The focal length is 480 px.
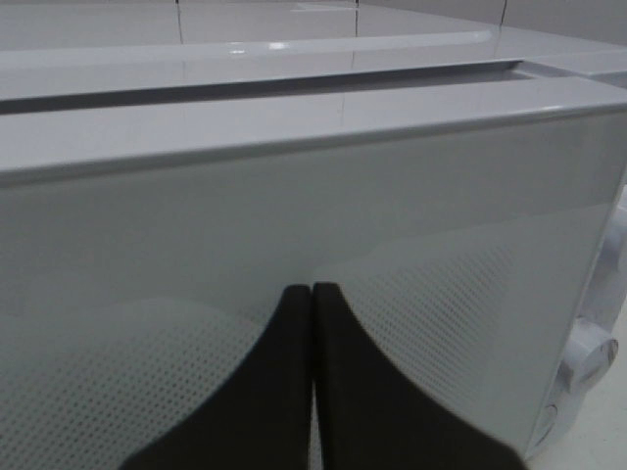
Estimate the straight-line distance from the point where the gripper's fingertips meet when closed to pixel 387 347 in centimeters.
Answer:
3.4

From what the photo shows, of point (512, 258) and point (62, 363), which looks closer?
point (62, 363)

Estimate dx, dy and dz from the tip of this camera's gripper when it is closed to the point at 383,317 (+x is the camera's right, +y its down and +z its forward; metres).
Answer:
(0.021, -0.002, 0.019)

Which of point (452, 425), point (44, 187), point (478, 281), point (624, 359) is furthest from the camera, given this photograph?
point (624, 359)

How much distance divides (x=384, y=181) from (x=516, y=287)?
0.241ft

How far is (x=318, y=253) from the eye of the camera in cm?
12.0

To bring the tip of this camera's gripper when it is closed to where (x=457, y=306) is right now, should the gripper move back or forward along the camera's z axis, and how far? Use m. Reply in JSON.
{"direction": "forward", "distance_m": 0.032}

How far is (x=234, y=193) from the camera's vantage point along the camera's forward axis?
4.09 inches

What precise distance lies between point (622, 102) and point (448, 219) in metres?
0.063

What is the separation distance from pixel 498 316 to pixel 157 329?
0.371 ft

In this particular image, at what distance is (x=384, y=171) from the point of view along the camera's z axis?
118mm

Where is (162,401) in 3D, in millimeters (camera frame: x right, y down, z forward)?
(-36, 46, 118)

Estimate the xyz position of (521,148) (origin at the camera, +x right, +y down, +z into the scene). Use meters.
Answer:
(0.058, -0.018, 0.133)

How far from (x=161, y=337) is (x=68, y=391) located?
22 mm

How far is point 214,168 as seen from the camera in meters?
0.100

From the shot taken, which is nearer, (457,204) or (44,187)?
(44,187)

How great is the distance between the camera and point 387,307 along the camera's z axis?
13.9cm

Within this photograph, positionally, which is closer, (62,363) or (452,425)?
(452,425)

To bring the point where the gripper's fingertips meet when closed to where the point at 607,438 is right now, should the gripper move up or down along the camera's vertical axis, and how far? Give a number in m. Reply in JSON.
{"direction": "down", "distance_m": 0.117}

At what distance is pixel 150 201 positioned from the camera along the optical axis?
97mm

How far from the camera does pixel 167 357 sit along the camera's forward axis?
0.113 metres

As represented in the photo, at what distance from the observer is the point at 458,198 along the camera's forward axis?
0.434ft

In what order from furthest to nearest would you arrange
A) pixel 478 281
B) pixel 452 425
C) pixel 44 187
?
1. pixel 478 281
2. pixel 44 187
3. pixel 452 425

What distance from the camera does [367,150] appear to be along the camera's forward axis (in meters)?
0.114

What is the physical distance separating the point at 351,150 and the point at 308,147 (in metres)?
0.011

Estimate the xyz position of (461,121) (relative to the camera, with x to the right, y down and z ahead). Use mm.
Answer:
(37, -23, 121)
